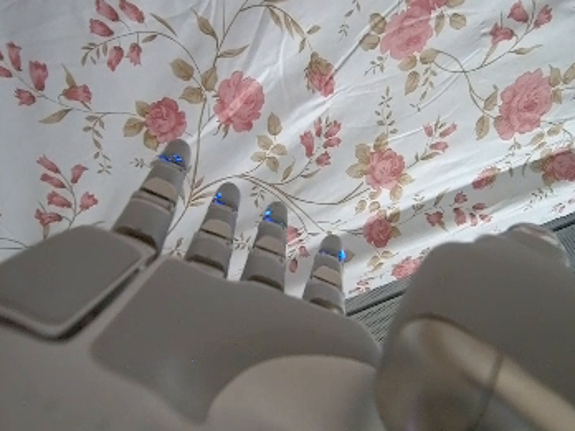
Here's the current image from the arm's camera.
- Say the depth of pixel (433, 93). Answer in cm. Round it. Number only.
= 47
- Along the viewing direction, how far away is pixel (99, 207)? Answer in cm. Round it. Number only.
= 46
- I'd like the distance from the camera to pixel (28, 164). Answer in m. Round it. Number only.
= 0.41
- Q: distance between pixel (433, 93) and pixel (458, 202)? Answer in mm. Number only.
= 192
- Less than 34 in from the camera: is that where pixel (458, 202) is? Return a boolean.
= True
